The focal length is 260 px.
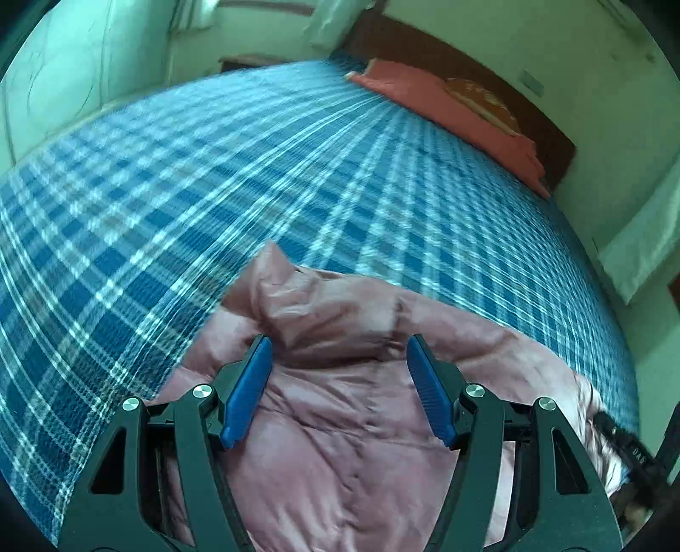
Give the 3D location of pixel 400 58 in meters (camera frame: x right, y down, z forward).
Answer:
(0.335, -1.198, 1.041)

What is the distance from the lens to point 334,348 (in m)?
0.126

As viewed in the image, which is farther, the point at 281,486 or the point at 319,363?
the point at 319,363

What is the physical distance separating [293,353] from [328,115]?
39.6cm

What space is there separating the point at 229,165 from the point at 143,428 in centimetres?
21.6

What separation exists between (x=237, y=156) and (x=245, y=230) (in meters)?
0.099

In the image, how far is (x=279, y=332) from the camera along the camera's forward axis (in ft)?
0.396

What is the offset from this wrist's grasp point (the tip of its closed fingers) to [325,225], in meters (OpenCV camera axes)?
(-0.011, -0.076, 0.078)

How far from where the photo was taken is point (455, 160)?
1.702 ft

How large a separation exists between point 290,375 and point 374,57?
160.0 cm

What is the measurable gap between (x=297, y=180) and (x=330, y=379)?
182 millimetres

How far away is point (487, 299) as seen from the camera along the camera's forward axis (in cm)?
23.9

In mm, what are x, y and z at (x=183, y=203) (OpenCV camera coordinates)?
(-114, -54, 162)

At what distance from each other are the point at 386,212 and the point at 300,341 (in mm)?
176

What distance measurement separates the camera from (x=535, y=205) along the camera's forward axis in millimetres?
689

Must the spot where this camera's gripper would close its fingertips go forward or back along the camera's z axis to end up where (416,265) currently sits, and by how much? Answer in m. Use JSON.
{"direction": "forward", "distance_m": 0.092}

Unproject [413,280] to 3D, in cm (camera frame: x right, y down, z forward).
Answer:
(6.0, 0.2, 21.0)

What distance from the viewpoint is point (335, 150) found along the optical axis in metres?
0.299

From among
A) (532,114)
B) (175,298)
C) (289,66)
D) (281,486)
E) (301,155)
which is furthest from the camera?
(532,114)

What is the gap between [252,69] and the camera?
456 mm

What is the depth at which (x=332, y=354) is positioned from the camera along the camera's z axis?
0.414 ft

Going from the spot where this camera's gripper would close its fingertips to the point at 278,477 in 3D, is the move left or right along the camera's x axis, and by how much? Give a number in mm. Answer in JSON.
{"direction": "left", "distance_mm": 25}

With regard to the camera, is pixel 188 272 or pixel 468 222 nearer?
pixel 188 272

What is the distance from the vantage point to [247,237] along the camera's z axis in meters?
0.170

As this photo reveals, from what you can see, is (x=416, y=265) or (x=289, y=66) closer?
(x=416, y=265)

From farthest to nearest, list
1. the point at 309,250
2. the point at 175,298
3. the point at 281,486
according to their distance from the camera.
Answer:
the point at 309,250 > the point at 175,298 > the point at 281,486

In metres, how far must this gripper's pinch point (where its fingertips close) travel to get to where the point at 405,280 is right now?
0.097
